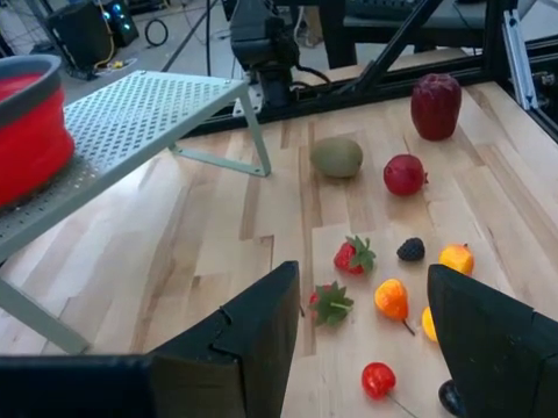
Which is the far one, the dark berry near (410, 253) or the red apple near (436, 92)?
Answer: The red apple is further.
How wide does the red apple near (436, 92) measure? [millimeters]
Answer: Best guess: 62 millimeters.
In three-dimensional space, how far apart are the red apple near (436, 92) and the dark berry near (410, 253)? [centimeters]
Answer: Best guess: 23.1 centimeters.
